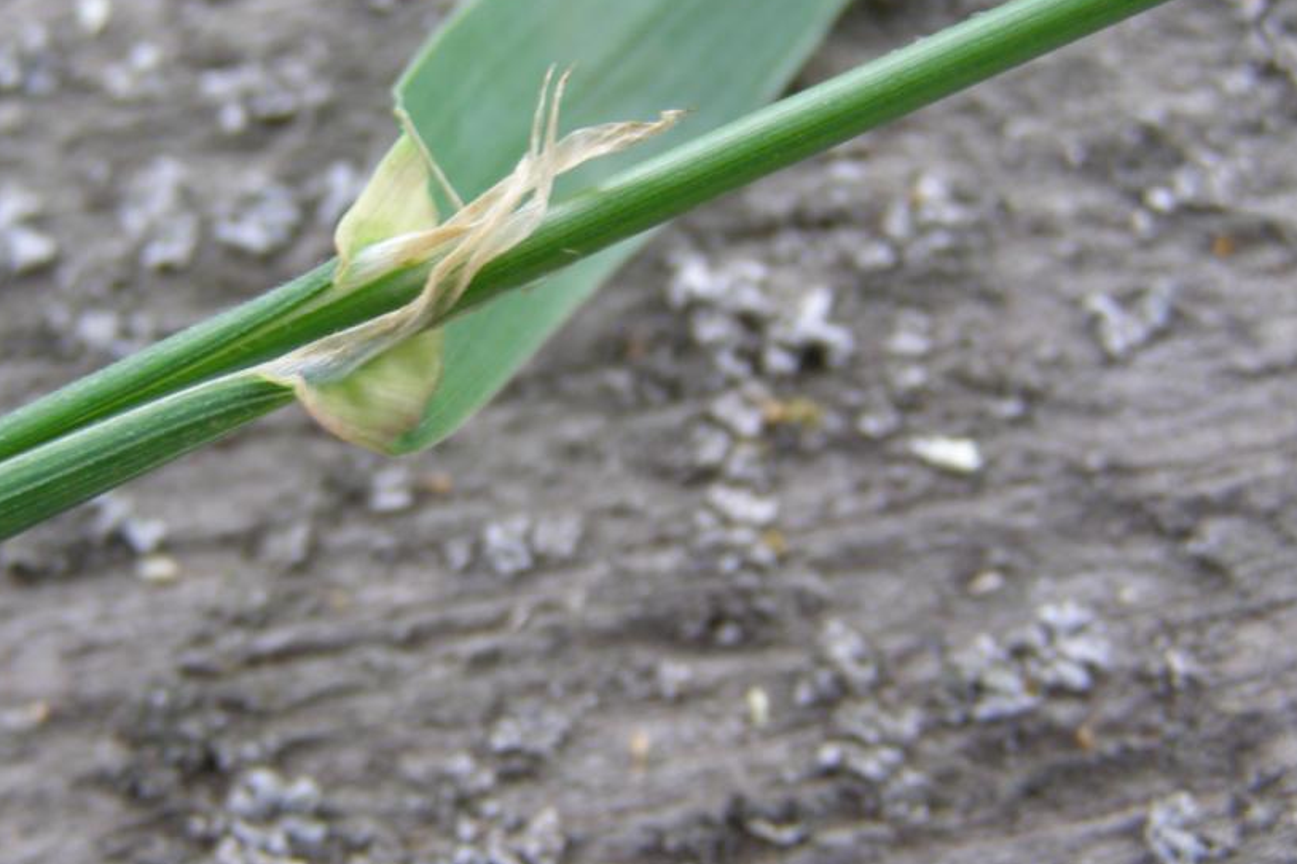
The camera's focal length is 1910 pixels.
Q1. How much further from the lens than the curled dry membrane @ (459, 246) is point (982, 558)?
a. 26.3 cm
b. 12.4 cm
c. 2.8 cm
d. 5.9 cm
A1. c

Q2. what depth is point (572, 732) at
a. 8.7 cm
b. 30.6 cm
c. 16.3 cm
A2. a

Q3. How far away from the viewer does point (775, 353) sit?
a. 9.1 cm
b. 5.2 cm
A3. a

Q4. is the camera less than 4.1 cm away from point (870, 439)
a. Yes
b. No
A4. b

